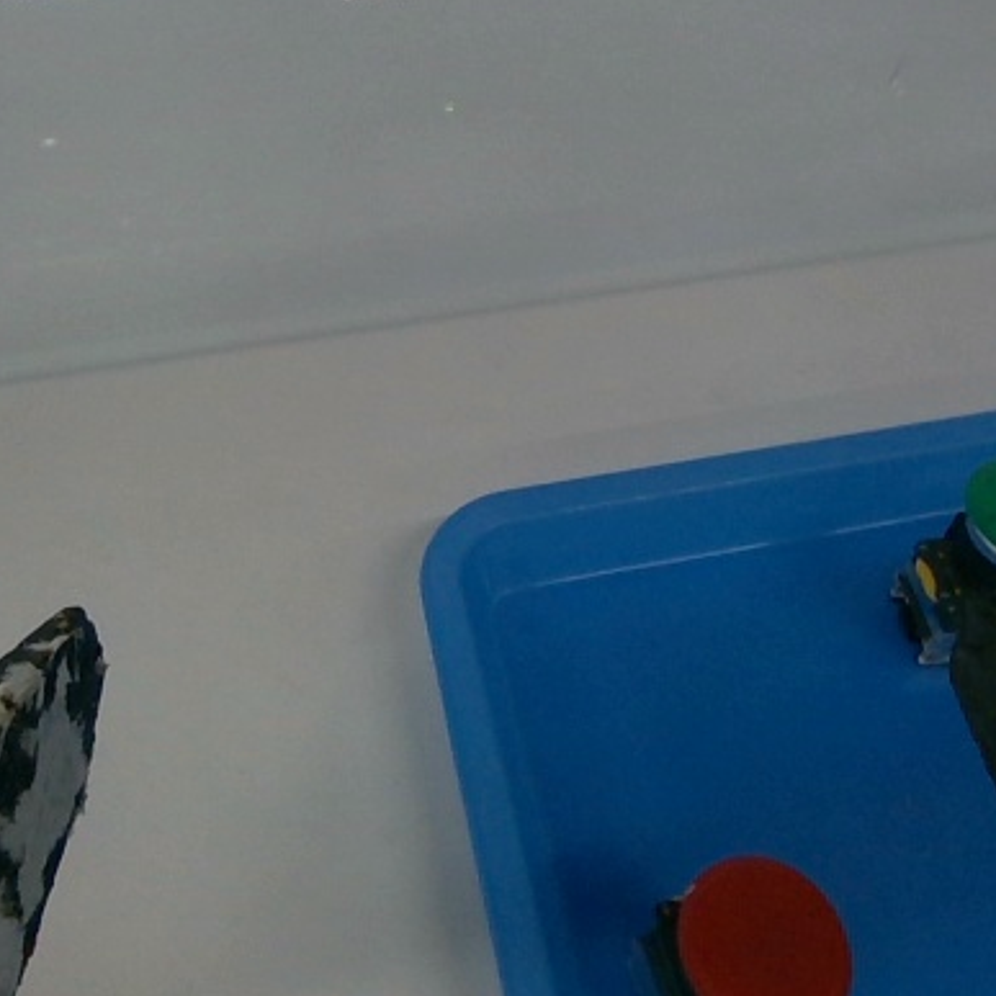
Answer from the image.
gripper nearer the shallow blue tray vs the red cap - The red cap.
